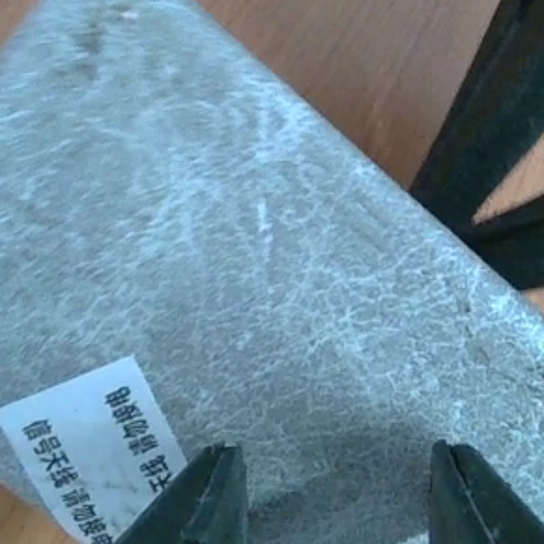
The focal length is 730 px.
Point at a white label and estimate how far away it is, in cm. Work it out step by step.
Location: (100, 457)
Opposite edges: (36, 488), (166, 420)
Span in the image = √((166 - 36)² + (488 - 420)²) = 147 px
Actual span ≈ 2.2 cm
Depth = focal length × actual span / span in the image = 730 × 2.2 / 147 = 10.9 cm
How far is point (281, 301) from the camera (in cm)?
9.7
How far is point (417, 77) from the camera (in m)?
0.188
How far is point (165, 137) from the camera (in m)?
0.095
